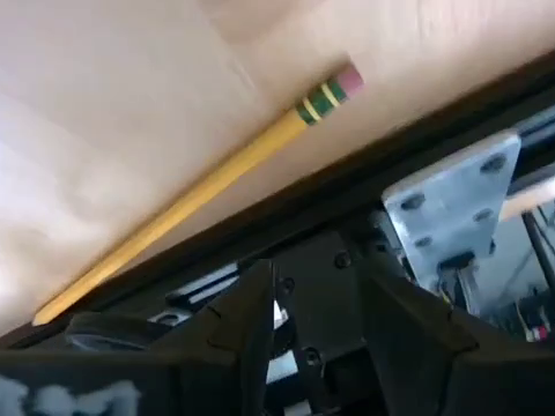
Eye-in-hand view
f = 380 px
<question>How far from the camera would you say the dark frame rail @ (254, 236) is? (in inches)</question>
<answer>6.2</answer>
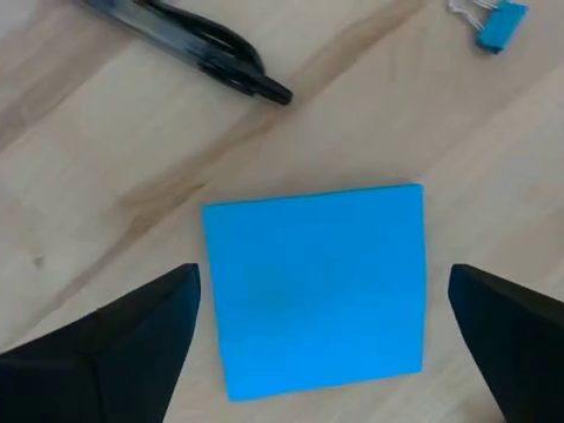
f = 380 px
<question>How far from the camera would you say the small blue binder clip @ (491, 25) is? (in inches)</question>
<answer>5.0</answer>
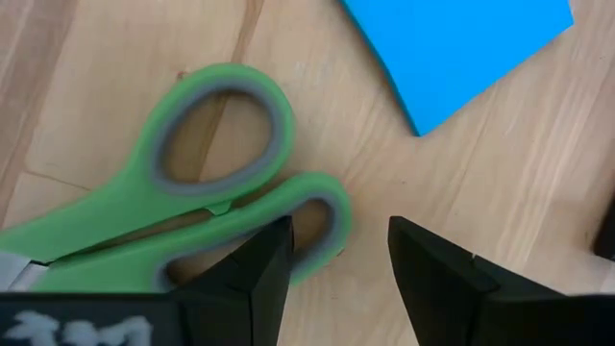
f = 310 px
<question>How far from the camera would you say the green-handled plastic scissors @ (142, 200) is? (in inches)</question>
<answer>3.5</answer>
